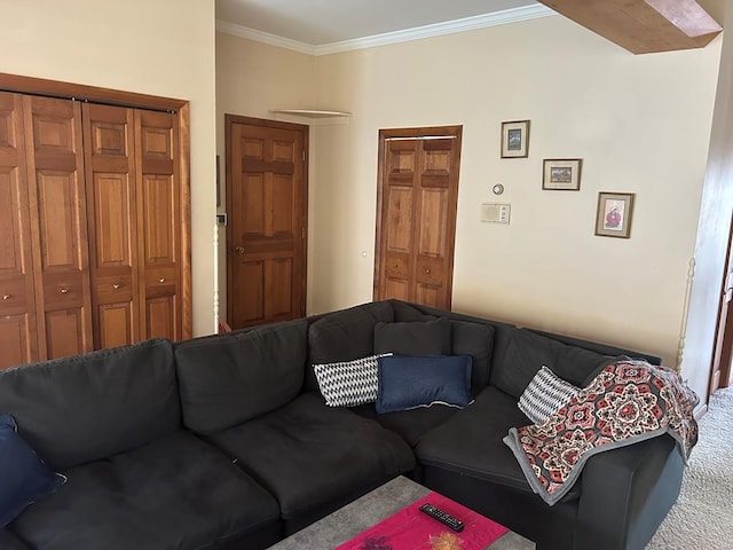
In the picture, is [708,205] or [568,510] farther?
[708,205]

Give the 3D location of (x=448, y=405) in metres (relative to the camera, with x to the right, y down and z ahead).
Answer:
(0.44, 0.70, 2.92)

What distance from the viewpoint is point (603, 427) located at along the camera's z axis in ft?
7.32

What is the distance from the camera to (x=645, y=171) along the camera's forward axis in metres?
3.41

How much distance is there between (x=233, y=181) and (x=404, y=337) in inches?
96.0

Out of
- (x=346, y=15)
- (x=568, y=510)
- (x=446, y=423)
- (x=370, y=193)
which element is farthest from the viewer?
(x=370, y=193)

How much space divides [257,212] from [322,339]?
235 cm

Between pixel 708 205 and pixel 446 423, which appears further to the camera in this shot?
pixel 708 205

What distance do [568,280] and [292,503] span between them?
259cm

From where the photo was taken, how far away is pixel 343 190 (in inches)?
205

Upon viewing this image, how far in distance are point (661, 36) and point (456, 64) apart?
1.70m

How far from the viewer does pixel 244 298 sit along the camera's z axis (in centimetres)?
500

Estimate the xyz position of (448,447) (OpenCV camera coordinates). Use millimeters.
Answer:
(373, 785, 2479)

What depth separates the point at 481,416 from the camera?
274 centimetres

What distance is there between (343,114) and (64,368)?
3545 millimetres

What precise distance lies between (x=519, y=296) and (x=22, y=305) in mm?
3296

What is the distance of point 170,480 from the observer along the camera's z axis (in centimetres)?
204

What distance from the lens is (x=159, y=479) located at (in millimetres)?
2043

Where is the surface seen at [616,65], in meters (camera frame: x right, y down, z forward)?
(1.60, -1.33, 3.47)

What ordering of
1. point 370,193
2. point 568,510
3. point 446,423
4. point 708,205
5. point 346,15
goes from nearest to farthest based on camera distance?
point 568,510 → point 446,423 → point 708,205 → point 346,15 → point 370,193

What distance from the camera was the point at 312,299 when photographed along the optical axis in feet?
18.4

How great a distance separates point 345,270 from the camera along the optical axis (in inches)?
209

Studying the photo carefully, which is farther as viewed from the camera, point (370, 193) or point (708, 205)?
point (370, 193)
